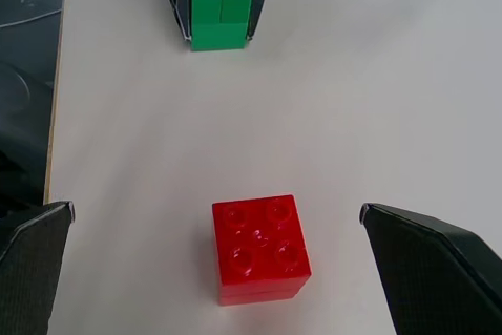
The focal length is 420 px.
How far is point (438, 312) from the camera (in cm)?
7.1
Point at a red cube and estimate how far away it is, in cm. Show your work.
Pixel: (260, 249)
Edge pixels: (216, 255), (305, 245)
Apparent size = √((305 − 216)² + (255 − 245)²) = 90 px
Physical size ≈ 3.1 cm
Distance = focal length × physical size / apparent size = 420 × 3.1 / 90 = 14.5 cm
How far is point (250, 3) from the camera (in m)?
0.21
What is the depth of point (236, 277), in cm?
14.0
